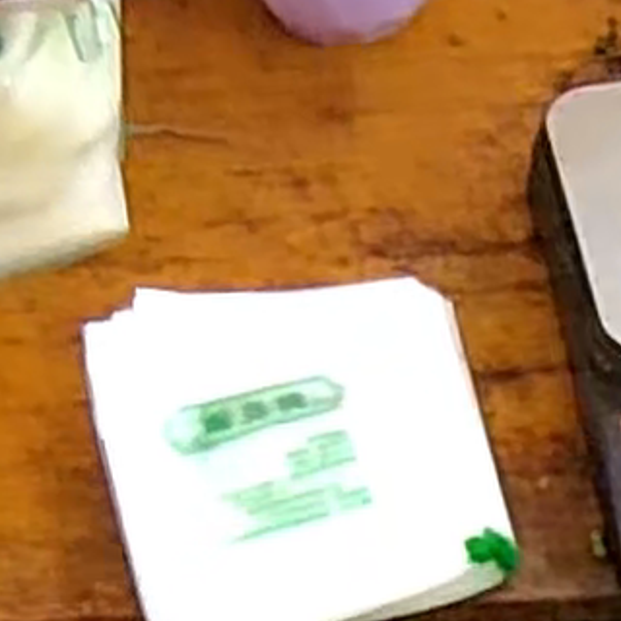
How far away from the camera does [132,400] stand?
0.52 m

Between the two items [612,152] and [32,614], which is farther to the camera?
[612,152]

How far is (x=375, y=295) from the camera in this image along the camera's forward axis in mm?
567

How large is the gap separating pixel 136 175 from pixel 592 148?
206mm

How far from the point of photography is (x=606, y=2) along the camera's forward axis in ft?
2.32

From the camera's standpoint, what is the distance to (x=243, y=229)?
2.036 feet

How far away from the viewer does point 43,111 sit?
0.57 m

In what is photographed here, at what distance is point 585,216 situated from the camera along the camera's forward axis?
532mm

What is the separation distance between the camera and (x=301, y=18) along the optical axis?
683 mm

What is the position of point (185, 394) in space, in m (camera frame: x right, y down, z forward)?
(-0.045, 0.030, 0.520)

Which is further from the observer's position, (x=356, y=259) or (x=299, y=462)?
(x=356, y=259)

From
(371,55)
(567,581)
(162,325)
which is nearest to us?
(567,581)

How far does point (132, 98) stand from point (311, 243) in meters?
0.13

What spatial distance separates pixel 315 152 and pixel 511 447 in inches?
7.46

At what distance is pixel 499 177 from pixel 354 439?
17.3 cm

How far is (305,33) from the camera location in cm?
68.9

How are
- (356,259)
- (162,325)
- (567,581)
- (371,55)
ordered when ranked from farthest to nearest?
(371,55)
(356,259)
(162,325)
(567,581)

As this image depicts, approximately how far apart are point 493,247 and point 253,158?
0.398 ft

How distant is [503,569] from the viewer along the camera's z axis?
18.41 inches

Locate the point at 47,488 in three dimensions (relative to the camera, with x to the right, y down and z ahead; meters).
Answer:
(-0.098, 0.066, 0.536)

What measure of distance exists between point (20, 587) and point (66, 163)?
0.17 meters

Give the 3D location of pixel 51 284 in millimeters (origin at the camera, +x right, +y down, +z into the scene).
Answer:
(-109, -11, 614)

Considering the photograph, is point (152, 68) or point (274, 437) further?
point (152, 68)
